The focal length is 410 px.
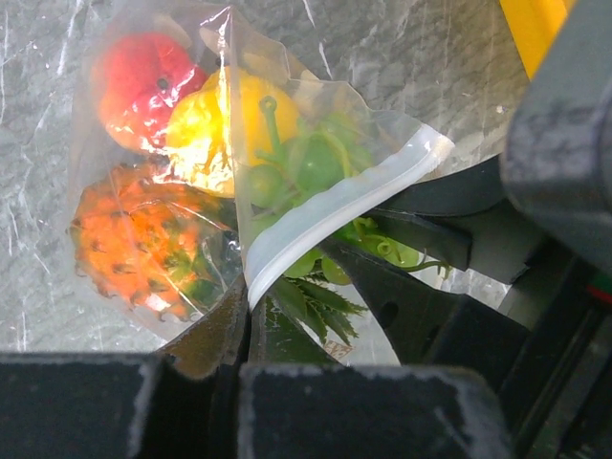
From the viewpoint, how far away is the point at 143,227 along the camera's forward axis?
223 mm

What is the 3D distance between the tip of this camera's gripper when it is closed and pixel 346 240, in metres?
0.039

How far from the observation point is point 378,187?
0.136m

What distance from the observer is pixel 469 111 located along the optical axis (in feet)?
1.083

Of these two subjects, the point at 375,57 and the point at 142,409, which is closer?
the point at 142,409

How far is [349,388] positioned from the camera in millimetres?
33

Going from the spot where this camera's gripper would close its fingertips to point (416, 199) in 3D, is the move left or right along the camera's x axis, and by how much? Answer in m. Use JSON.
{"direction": "right", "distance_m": 0.053}

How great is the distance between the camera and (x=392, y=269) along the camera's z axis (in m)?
0.127

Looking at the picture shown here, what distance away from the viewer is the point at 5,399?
30 millimetres

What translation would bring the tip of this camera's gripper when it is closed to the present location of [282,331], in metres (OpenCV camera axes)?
(0.013, 0.004, -0.057)

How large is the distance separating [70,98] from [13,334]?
20.2cm

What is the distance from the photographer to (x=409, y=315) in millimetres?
108

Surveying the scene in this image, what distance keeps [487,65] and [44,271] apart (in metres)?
0.387

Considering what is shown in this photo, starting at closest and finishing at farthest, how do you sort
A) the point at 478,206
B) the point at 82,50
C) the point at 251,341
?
the point at 251,341 < the point at 478,206 < the point at 82,50

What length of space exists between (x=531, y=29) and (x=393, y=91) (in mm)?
97

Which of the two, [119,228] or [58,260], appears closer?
[119,228]

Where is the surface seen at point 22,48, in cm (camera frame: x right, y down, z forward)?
(-21.4, -13.7, 29.3)

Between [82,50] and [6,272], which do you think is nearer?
[82,50]

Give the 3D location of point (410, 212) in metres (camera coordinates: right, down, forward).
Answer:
(0.033, -0.005, 0.135)

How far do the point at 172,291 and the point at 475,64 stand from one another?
27.7 centimetres

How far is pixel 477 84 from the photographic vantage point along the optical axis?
327mm

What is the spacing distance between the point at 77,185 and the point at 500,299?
1.166 ft

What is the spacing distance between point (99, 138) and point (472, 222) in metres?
0.284

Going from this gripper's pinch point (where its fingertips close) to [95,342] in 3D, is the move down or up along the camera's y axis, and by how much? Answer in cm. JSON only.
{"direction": "down", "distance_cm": 7.7}

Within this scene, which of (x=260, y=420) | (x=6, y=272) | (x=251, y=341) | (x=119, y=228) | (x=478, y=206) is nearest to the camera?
(x=260, y=420)

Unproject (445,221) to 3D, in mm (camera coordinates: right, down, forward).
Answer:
(41, -2, 125)

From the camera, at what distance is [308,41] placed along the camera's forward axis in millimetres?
311
